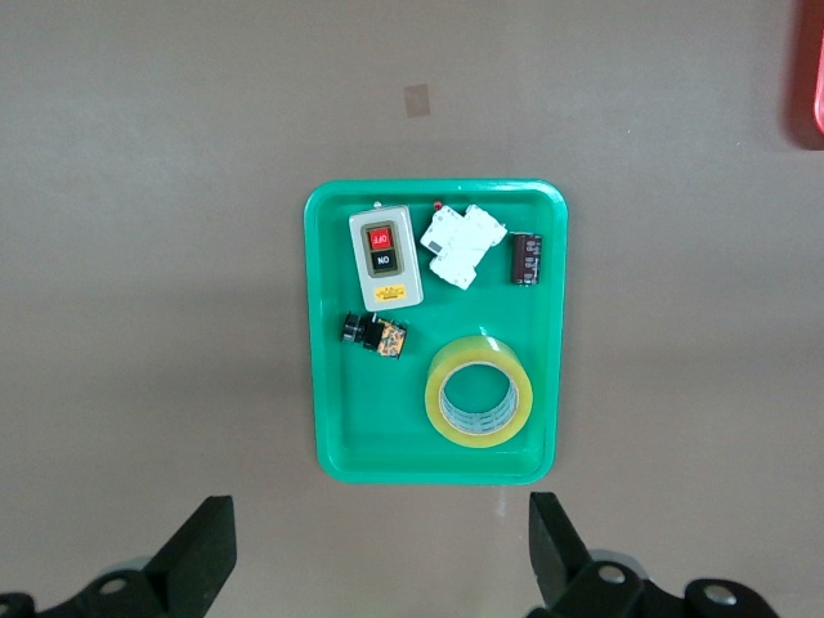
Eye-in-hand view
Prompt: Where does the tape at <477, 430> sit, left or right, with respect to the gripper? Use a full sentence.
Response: To bring the tool in line with the tape at <477, 430>, nudge it right.

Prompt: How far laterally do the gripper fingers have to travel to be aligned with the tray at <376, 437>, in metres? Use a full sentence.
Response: Taken left-right from the claw, the tray at <376, 437> is located 0.036m to the left.

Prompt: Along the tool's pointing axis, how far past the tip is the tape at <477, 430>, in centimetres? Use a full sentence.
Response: The remaining forward travel before the fingers are even with the tape at <477, 430> is 36.0cm.

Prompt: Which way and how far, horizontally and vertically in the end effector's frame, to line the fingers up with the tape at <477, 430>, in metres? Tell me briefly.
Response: It's 0.075m to the right and 0.093m down.

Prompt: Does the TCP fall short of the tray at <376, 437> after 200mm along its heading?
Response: Yes

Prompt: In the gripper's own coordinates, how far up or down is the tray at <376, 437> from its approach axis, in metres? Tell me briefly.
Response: It's 0.116m down in the gripper's frame.

